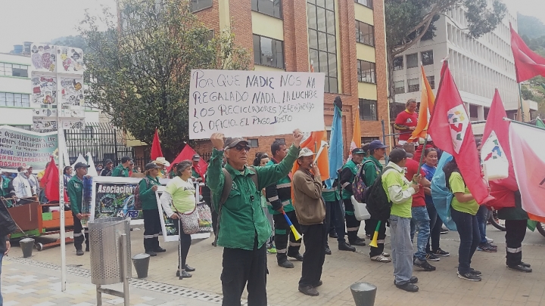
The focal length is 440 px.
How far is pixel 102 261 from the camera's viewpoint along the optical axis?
503cm

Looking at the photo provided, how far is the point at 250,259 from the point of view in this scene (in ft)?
13.2

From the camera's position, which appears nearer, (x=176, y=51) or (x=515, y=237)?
(x=515, y=237)

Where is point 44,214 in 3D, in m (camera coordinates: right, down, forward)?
(-5.28, 1.42, 10.12)

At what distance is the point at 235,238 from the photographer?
3.91m

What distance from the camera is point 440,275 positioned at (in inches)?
254

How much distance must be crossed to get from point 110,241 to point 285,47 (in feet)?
63.0

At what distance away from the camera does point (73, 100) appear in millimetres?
6867

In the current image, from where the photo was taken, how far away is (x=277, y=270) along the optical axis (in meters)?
7.15

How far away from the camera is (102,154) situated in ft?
61.8

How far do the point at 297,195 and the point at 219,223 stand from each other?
1.97 metres

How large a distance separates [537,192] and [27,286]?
7.24m

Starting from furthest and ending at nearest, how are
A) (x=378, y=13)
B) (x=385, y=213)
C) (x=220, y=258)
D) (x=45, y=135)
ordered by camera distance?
(x=378, y=13)
(x=45, y=135)
(x=220, y=258)
(x=385, y=213)

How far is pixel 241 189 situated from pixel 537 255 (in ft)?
18.9

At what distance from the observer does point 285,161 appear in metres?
4.31

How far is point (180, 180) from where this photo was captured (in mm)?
6988

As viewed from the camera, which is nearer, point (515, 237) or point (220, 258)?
point (515, 237)

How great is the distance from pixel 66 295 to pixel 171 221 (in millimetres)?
2113

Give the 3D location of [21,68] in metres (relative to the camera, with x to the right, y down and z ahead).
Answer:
(-27.68, -9.35, 48.25)

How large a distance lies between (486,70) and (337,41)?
127ft

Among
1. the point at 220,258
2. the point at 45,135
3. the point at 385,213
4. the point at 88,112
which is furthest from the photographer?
the point at 88,112

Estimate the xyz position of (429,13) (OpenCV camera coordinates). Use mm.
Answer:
(12579, -11154, 35031)
